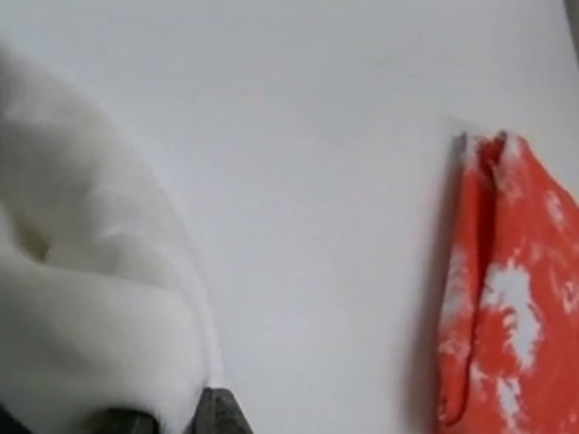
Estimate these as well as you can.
The distance between the lens and the point at (53, 162) is 6.9 in.
Measured from the camera, the farther of the point at (53, 46) and the point at (161, 366) is the point at (53, 46).
Between the point at (299, 385) and the point at (20, 14), the one more in the foreground is the point at (20, 14).
In this image, the depth of the point at (197, 59) is roughly 19.4 in.
Along the camera's viewing axis, the point at (165, 171) is 17.8 in out.
